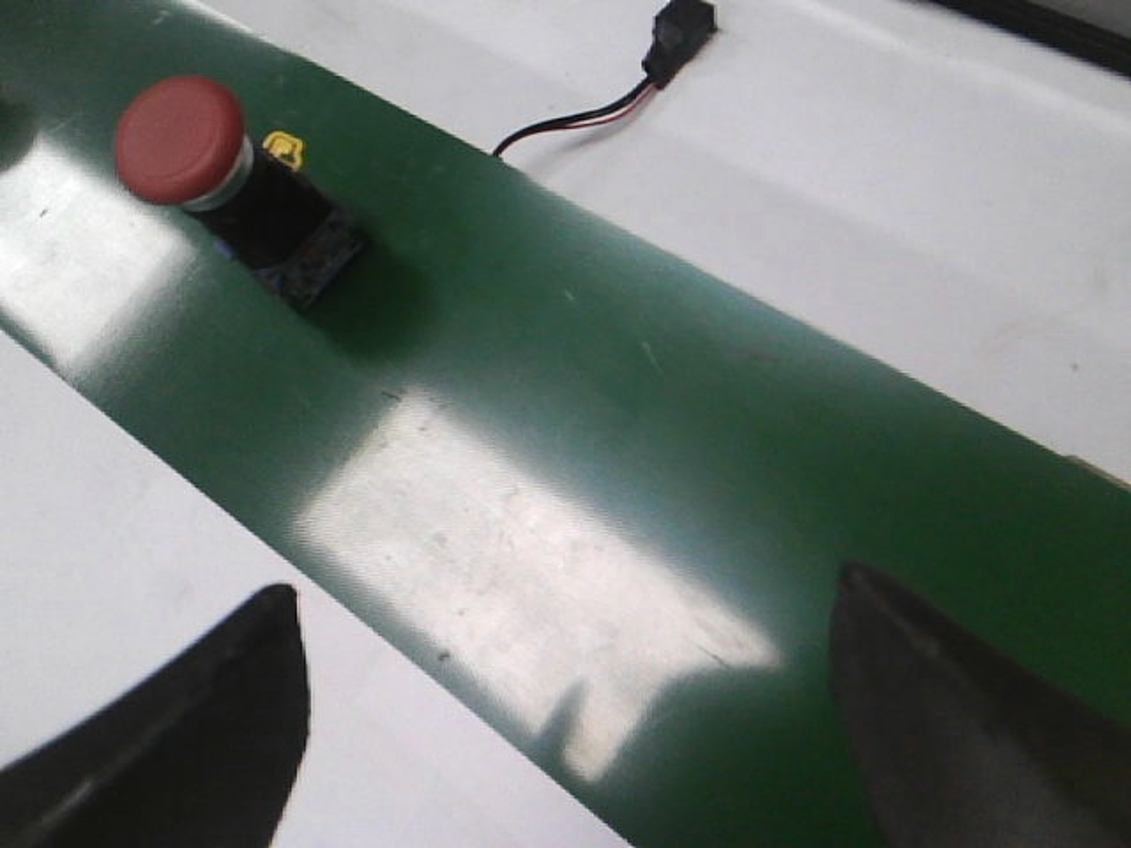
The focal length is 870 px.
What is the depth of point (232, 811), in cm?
9.1
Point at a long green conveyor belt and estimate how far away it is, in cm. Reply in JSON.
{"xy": [584, 476], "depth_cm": 25.6}
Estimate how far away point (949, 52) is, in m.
0.355
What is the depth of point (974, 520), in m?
0.232
